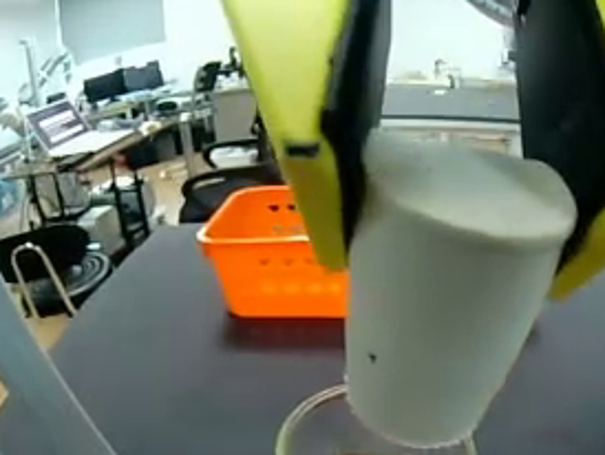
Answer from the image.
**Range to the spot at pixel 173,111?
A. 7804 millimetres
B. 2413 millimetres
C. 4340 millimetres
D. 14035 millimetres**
B. 2413 millimetres

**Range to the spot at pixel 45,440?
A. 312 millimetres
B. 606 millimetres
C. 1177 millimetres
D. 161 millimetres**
A. 312 millimetres

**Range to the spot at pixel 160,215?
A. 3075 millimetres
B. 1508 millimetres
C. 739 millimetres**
A. 3075 millimetres

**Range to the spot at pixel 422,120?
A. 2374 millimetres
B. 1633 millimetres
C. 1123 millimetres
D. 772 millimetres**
B. 1633 millimetres

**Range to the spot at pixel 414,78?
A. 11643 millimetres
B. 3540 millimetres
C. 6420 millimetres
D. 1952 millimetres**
B. 3540 millimetres

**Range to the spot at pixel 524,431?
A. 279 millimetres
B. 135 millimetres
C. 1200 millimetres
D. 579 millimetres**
A. 279 millimetres

